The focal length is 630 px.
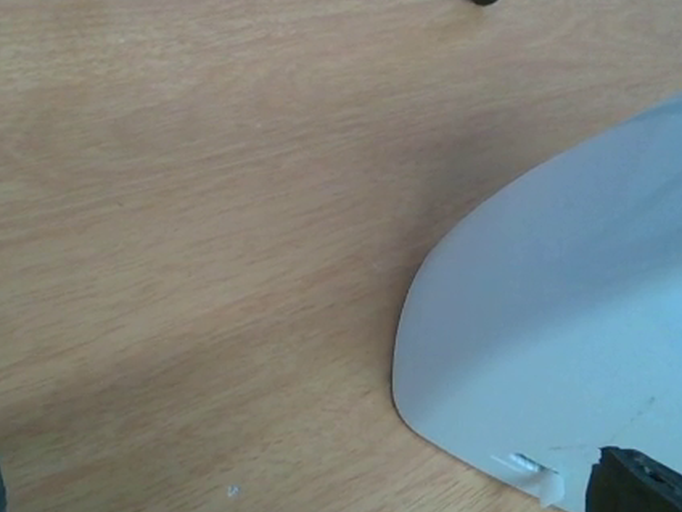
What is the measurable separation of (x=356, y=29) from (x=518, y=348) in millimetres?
204

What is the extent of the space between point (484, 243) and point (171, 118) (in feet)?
0.435

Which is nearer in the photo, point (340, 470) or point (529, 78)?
point (340, 470)

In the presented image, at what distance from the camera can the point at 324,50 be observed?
30.3 centimetres

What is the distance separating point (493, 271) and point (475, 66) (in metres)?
0.179

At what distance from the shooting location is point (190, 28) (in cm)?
28.0

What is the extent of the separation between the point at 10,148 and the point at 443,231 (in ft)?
0.566

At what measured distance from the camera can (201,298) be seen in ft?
0.703

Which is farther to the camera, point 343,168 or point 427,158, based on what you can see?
point 427,158

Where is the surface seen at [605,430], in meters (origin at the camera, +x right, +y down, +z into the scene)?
(0.076, 0.050, 0.186)

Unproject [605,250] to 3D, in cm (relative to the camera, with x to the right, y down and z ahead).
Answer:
(6.5, -0.1, 16.1)

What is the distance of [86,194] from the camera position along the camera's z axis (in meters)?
0.218

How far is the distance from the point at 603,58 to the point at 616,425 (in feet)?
0.905

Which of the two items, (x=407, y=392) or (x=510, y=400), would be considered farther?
(x=407, y=392)

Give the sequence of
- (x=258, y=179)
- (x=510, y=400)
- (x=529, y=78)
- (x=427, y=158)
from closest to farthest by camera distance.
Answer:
1. (x=510, y=400)
2. (x=258, y=179)
3. (x=427, y=158)
4. (x=529, y=78)

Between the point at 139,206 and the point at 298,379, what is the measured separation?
0.276 feet

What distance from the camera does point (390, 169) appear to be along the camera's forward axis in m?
0.278

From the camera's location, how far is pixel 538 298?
0.173 metres

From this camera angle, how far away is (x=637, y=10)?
0.436 metres

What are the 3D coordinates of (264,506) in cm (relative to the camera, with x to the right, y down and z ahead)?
(-2.3, 7.5, 18.7)

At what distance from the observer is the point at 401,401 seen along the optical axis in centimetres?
21.5

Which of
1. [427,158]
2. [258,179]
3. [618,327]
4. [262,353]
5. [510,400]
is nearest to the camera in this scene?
[618,327]

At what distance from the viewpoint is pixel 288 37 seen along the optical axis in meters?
0.299
